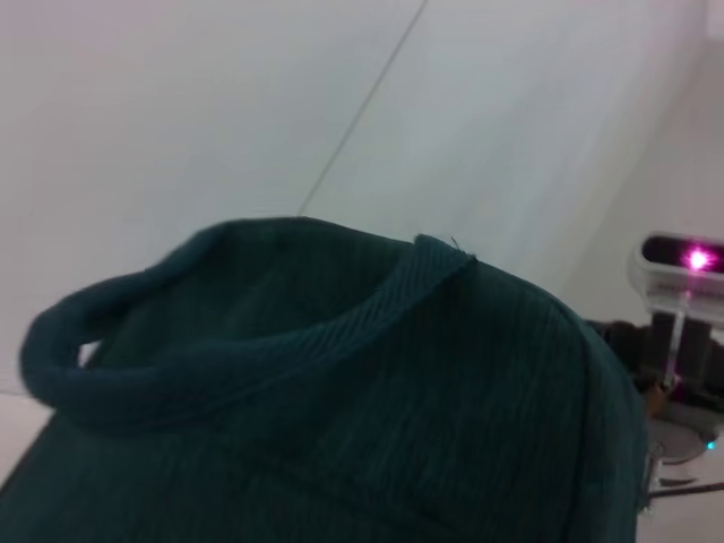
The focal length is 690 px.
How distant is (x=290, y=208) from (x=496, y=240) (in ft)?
1.683

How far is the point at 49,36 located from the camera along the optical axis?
0.411m

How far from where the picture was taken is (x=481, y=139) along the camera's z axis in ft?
2.900

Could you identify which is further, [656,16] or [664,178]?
[664,178]

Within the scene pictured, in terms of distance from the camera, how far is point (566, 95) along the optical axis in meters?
1.023

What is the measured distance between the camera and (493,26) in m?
0.781

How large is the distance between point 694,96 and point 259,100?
1229 millimetres

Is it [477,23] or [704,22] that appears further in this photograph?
[704,22]

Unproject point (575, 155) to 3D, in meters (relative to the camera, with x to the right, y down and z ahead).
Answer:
(0.371, -0.201, 1.169)

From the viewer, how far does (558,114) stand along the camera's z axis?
1032mm

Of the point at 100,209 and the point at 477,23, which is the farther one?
the point at 477,23

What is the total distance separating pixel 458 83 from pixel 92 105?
449mm

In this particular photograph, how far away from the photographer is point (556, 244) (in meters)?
1.324

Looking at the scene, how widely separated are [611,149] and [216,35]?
0.996m

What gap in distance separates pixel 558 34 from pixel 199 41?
1.915ft

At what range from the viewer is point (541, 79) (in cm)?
93.5

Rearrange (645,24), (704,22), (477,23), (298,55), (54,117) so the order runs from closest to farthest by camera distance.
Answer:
(54,117)
(298,55)
(477,23)
(645,24)
(704,22)

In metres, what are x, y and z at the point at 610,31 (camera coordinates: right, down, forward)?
(0.380, -0.364, 1.037)

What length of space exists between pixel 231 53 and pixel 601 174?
3.239 feet

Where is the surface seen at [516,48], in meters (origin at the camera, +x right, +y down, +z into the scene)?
(0.196, -0.276, 0.843)

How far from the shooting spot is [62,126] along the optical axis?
0.444 meters

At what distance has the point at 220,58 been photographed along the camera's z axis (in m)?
0.512

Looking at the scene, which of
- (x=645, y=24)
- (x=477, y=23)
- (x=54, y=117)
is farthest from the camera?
(x=645, y=24)
